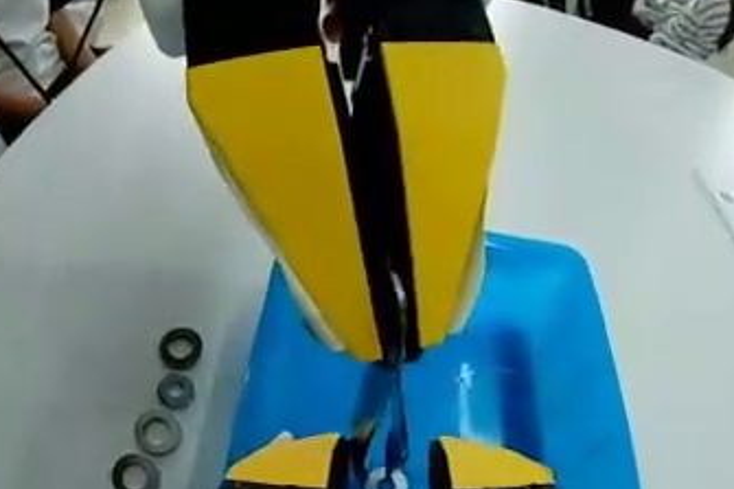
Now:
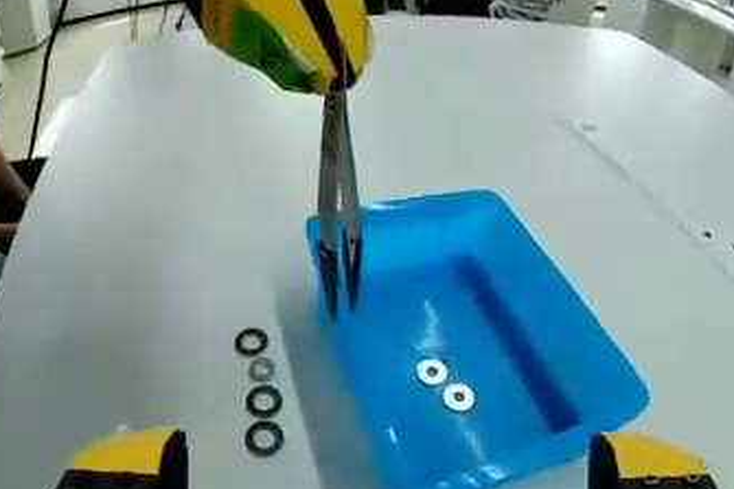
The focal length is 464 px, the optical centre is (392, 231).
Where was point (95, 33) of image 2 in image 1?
out of view
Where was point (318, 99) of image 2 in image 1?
hidden
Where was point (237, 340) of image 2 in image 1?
[172, 339]
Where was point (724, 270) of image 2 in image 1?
out of view
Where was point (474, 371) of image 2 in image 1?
out of view
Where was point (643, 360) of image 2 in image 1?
out of view
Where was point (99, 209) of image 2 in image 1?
[118, 125]
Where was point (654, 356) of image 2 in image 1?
out of view
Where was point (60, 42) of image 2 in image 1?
out of view
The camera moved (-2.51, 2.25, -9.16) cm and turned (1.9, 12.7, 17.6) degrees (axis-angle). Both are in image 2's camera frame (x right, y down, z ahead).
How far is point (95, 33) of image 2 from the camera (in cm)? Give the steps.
In image 1: out of view, so can't triangulate
Depth ≈ 310.0 cm
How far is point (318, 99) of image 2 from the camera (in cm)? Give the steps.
In image 1: hidden, so can't triangulate
Depth ≈ 49.9 cm
